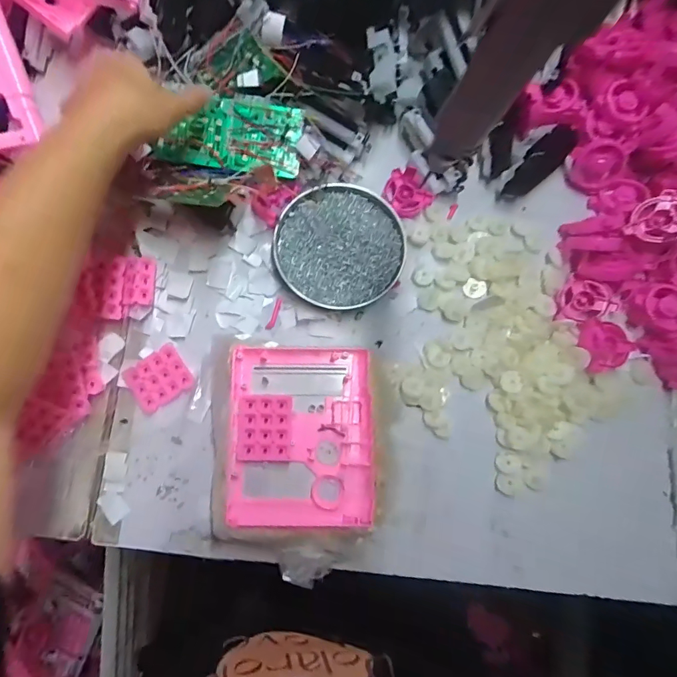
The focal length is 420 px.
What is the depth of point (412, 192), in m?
0.456
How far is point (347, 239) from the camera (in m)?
0.434
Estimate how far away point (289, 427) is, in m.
0.391
